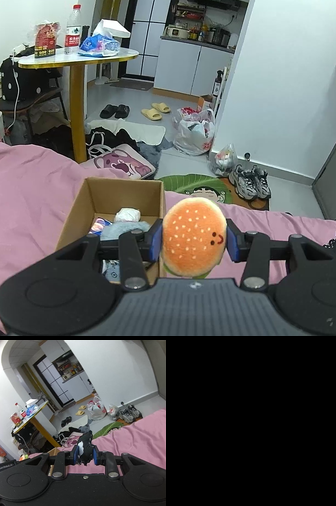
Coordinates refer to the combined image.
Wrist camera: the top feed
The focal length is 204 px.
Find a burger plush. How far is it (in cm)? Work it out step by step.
Pixel: (193, 238)
Endpoints: (162, 236), (226, 239)
Size in the image = √((226 − 162)² + (239 − 236)²) = 64 px
Physical size ≈ 3.9 cm
Distance = focal length × physical size / size in the image = 204 × 3.9 / 64 = 12.4 cm
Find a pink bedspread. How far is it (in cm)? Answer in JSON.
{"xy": [27, 200], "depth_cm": 34.2}
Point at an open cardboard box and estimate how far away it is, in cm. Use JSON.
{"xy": [126, 192], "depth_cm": 36.1}
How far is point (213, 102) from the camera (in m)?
1.605
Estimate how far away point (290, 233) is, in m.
0.436
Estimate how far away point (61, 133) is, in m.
1.044
